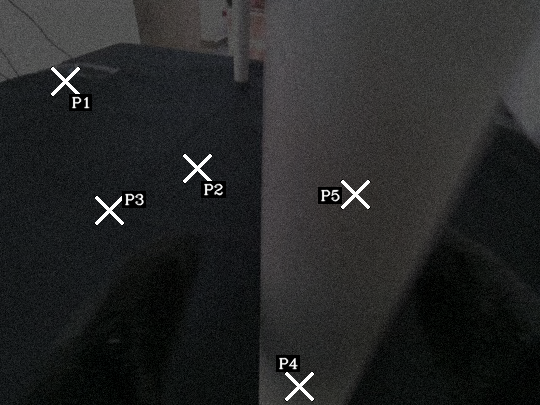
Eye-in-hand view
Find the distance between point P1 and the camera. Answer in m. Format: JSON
{"value_m": 0.636}
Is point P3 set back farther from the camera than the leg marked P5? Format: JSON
{"value": true}
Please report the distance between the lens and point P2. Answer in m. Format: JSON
{"value_m": 0.422}
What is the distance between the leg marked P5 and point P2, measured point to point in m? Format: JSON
{"value_m": 0.380}
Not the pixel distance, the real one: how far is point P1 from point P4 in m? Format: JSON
{"value_m": 0.721}
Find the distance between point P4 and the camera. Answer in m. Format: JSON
{"value_m": 0.093}
